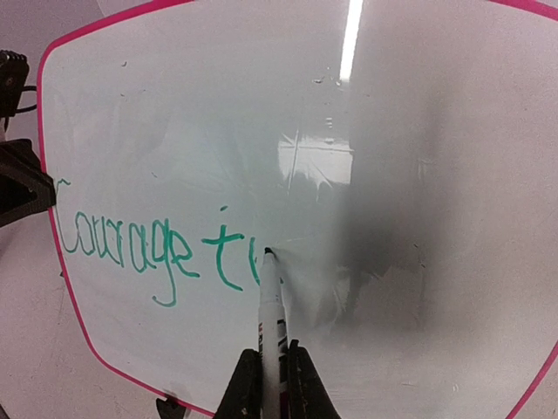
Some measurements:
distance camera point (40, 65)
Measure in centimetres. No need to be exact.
Seen from the camera, point (40, 65) lies at a depth of 15 centimetres.

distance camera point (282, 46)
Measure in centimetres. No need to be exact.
Seen from the camera, point (282, 46) lies at a depth of 11 centimetres.

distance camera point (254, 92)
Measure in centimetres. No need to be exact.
Seen from the camera, point (254, 92) lies at a depth of 12 centimetres.

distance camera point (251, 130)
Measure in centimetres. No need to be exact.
Seen from the camera, point (251, 130) lies at a depth of 12 centimetres.

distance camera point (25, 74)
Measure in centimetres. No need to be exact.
Seen from the camera, point (25, 74) lies at a depth of 17 centimetres.

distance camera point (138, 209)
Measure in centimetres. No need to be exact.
Seen from the camera, point (138, 209) lies at a depth of 16 centimetres.

